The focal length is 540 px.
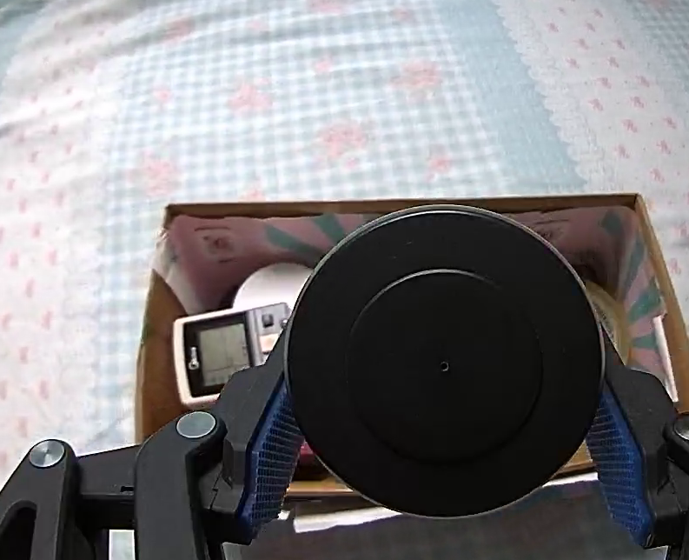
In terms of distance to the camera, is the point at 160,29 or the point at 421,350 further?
the point at 160,29

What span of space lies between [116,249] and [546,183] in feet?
1.242

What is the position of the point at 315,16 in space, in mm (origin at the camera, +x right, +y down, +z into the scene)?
(-40, -288, 543)

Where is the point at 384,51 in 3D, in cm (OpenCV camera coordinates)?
(3.6, -23.3, 51.4)

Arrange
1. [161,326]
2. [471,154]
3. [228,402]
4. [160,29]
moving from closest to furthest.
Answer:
[228,402], [161,326], [471,154], [160,29]

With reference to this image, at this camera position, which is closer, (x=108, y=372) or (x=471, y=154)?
(x=108, y=372)

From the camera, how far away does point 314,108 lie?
0.488 metres

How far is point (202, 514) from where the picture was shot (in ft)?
0.228

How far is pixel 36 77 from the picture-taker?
0.540m

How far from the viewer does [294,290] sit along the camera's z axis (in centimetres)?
34.9

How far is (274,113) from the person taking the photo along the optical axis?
19.25 inches

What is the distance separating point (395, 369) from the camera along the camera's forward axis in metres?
0.078

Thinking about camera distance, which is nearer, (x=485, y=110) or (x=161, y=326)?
(x=161, y=326)

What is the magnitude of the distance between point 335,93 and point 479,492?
0.467 metres

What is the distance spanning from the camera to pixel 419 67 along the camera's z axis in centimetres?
50.0

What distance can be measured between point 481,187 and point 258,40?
295mm

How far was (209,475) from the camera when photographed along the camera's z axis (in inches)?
3.08

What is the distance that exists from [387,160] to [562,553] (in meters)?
0.345

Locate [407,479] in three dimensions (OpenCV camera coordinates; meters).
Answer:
(0.009, 0.031, 0.079)

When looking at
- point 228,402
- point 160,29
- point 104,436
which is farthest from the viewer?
point 160,29

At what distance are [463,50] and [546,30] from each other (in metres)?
0.106

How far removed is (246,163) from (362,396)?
0.414 metres

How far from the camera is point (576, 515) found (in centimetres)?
32.0
